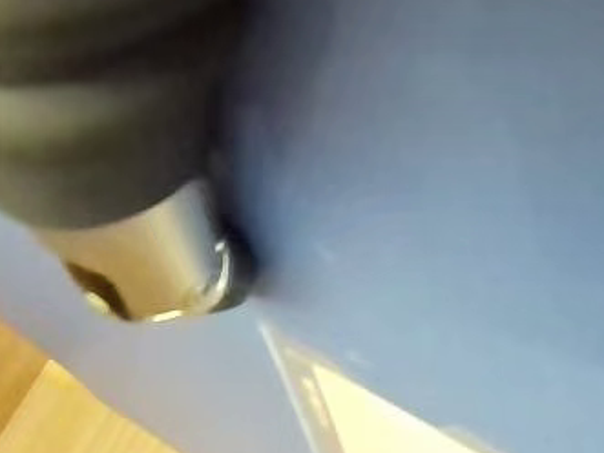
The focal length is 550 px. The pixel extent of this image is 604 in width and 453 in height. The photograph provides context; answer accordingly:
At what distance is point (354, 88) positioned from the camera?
0.060 meters

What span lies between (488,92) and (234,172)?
0.149 feet

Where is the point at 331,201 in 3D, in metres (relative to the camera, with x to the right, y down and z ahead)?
(0.004, -0.003, 0.076)

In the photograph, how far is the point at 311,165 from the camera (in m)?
0.074

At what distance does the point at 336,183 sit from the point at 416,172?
0.013m

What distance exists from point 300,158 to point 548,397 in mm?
48

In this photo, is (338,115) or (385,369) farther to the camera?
(385,369)

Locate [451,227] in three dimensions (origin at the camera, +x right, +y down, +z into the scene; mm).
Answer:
(18, 0, 66)

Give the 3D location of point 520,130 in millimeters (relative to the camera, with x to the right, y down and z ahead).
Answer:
(21, -9, 51)

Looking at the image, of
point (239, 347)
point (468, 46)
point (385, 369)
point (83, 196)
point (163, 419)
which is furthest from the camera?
point (163, 419)

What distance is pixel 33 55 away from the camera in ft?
0.183

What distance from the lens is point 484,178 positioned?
0.057 metres

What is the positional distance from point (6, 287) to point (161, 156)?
18.2 cm

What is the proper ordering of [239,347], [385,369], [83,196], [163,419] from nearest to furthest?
1. [83,196]
2. [385,369]
3. [239,347]
4. [163,419]

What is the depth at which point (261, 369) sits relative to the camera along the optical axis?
130 millimetres

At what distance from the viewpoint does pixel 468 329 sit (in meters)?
0.076

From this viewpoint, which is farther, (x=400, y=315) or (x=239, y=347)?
(x=239, y=347)

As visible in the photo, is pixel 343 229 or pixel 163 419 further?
pixel 163 419

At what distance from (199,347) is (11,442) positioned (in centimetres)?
37.2

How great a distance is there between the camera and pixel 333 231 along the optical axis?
0.262 feet

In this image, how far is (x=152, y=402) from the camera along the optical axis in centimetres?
20.2

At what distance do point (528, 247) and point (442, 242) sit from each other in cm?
1.1

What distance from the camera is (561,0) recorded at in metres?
0.041
